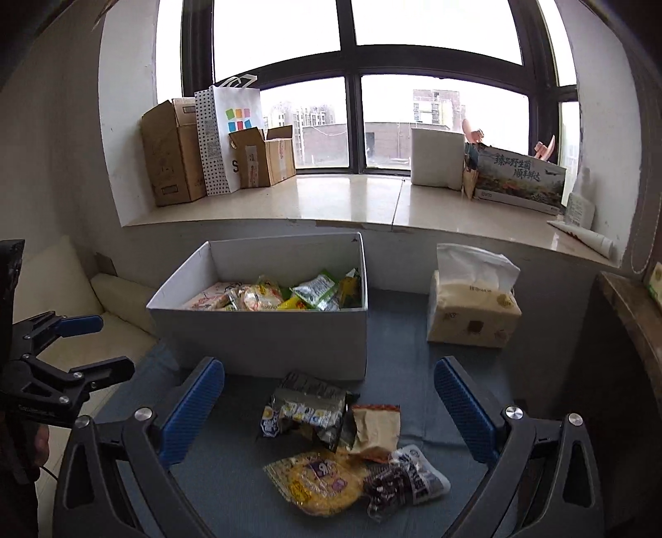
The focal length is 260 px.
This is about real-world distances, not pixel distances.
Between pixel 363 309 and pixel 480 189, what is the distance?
22.70 inches

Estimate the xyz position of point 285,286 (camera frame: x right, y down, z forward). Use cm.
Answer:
(-7.6, -0.1, 47.5)

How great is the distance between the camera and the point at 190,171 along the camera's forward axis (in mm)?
716

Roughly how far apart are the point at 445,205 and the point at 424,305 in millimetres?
255

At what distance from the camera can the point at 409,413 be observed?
0.872ft

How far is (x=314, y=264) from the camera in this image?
1.471 ft

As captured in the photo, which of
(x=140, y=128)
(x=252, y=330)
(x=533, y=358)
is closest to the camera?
(x=252, y=330)

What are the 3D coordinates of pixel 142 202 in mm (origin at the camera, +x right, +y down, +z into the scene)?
(-711, -326, 757)

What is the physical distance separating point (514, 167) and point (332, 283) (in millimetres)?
600

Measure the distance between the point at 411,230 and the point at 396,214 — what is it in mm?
71

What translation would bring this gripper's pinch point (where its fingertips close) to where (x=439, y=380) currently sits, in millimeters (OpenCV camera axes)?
(50, 5, -29)

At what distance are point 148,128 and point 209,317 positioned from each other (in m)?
0.882

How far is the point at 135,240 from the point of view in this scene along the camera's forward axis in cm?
69.1

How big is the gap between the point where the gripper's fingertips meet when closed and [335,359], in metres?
0.171

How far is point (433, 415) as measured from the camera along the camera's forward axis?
0.257m

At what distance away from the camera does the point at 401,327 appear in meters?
0.393

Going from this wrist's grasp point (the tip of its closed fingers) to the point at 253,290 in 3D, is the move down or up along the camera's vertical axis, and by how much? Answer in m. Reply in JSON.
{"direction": "up", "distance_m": 0.031}

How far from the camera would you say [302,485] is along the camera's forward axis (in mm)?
188

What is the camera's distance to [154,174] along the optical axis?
0.737 meters

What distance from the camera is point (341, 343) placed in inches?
10.91

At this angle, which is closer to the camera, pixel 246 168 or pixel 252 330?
pixel 252 330

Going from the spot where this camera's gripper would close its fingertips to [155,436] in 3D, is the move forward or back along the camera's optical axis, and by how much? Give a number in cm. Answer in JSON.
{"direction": "back", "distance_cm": 7.3}

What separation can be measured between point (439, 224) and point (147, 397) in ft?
1.861

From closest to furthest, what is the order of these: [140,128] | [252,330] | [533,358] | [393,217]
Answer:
[252,330], [533,358], [393,217], [140,128]

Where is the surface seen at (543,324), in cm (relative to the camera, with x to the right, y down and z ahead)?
(47.2, 8.1, 39.8)

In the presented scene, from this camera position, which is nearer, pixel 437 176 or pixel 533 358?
pixel 533 358

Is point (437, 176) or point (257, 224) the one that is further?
point (437, 176)
